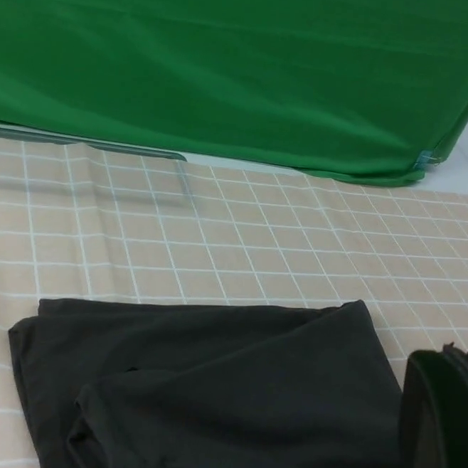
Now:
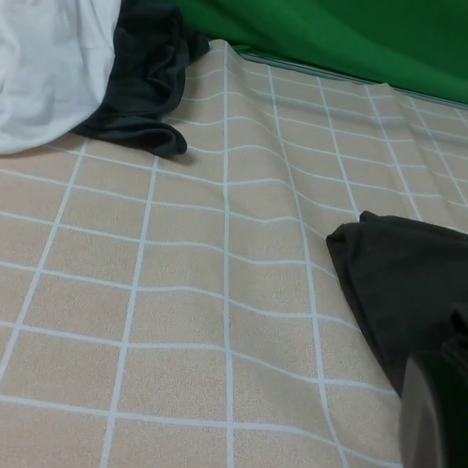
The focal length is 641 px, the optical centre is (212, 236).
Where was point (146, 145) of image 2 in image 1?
out of view
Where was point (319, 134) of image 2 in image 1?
[17, 212]
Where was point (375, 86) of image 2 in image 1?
[73, 146]
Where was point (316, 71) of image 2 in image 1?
[23, 131]
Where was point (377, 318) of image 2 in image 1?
[36, 400]
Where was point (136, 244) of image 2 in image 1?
out of view
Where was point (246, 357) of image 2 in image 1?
out of view
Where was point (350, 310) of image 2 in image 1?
[18, 396]
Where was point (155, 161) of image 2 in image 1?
out of view
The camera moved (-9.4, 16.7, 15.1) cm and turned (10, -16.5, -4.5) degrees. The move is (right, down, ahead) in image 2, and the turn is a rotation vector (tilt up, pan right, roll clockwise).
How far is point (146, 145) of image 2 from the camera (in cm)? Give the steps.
Same point in image 1: out of view, so can't triangulate
Estimated depth ≈ 43.3 cm
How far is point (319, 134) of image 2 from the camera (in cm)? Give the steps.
Same point in image 1: (17, 212)
Lens distortion: small
Corrected for the turn = (17, 212) rotated by (-10, 16.5, 4.5) degrees = (205, 316)
Parallax in y = 316 − 134 = 182 px
Pixels from centre = 316 − 236 = 80 px
Depth = (focal length × move down − pixels from centre × move ahead) / parallax = (641 × 16.7 − 80 × 15.1) / 182 = (10704.7 − 1208) / 182 = 9496.7 / 182 = 52.2 cm
